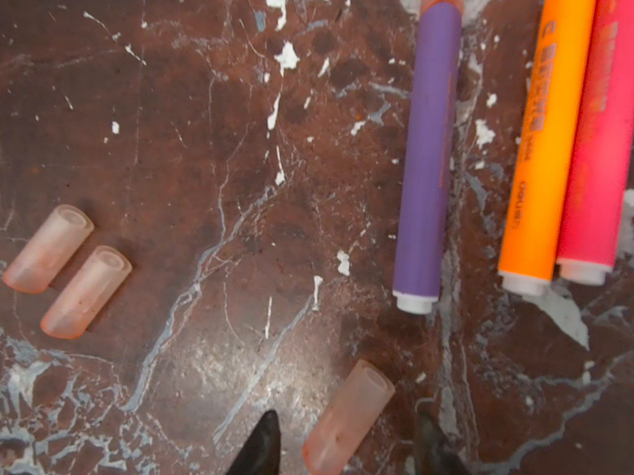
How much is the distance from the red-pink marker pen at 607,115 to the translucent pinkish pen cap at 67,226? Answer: 0.20 m
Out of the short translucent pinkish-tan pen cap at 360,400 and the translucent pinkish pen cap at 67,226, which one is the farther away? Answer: The translucent pinkish pen cap
